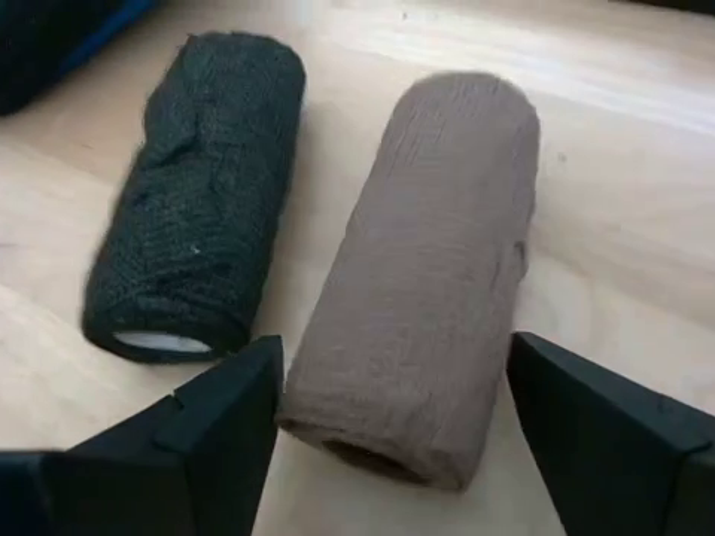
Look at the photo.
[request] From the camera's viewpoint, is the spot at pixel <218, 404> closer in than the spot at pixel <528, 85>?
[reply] yep
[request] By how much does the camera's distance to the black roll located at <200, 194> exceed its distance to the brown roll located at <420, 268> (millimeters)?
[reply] around 26 mm
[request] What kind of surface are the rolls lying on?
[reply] They are lying on a light-coloured wooden surface.
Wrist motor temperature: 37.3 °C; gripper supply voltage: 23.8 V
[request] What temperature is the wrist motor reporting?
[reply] The wrist motor is reporting 37.3 °C.
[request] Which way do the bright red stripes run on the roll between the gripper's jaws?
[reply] The roll between the jaws has no red stripes; it is plain brown.
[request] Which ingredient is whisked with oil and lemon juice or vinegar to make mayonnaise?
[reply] Egg yolk
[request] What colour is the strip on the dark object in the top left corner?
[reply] Blue
